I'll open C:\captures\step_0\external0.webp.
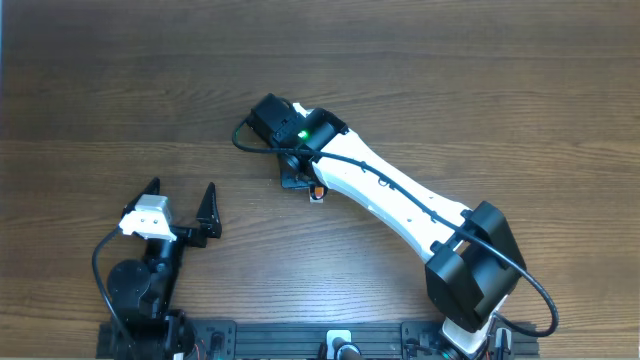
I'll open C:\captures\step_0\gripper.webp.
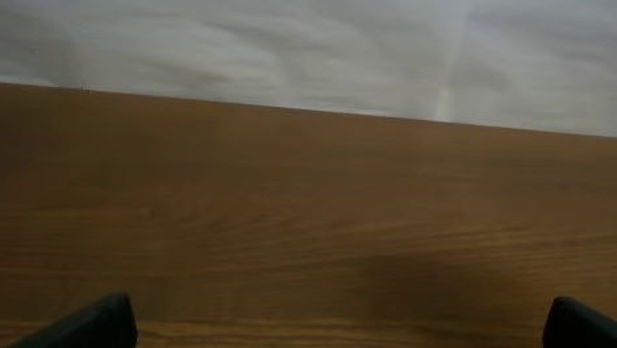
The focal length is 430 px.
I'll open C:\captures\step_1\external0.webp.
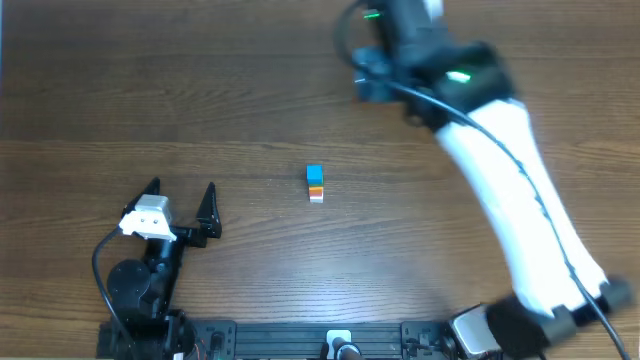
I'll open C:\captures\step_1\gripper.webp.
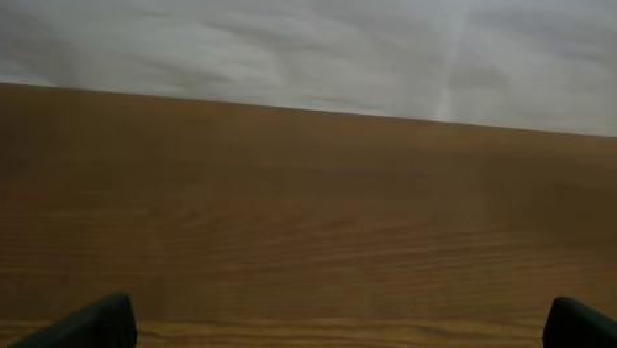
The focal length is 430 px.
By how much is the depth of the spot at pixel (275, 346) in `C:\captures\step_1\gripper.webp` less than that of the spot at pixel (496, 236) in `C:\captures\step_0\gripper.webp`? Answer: 12.9 centimetres
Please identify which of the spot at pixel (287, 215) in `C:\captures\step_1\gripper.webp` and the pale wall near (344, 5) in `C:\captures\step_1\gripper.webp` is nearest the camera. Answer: The spot at pixel (287, 215) in `C:\captures\step_1\gripper.webp`
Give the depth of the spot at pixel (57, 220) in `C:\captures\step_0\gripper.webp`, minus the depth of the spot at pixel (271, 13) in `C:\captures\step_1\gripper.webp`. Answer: -19.6 centimetres
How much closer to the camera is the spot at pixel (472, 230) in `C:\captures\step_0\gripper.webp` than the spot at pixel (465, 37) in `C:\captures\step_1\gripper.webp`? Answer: 17.5 centimetres
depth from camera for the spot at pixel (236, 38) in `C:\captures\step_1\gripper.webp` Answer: 59.8 centimetres
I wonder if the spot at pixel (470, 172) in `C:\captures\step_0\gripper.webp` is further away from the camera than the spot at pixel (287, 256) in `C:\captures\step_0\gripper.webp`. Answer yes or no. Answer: Yes
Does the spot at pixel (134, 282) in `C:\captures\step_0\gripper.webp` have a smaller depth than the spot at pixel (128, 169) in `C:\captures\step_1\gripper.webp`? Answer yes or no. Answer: Yes
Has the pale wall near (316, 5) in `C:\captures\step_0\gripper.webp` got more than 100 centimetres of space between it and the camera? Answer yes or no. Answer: No
